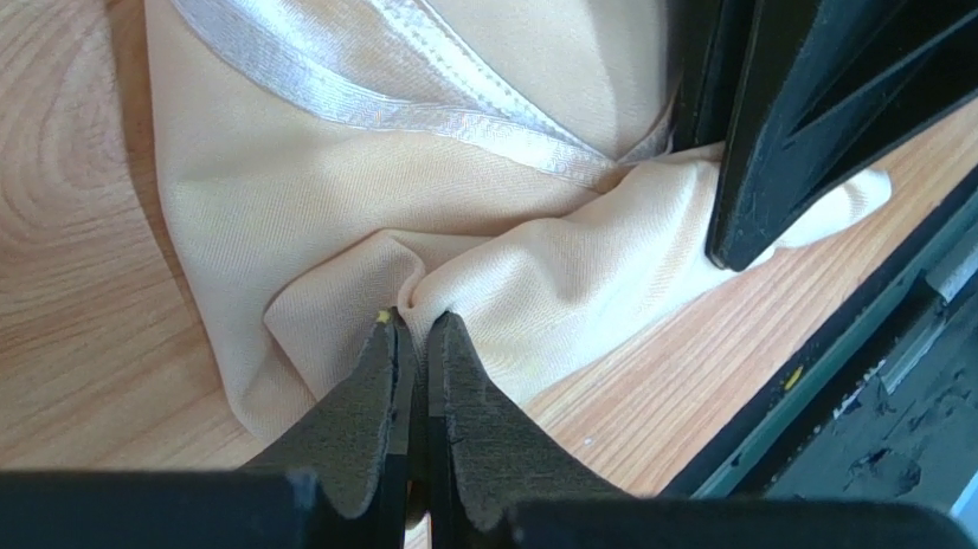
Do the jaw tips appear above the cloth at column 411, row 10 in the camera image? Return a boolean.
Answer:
false
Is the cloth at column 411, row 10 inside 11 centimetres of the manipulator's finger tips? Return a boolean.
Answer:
true
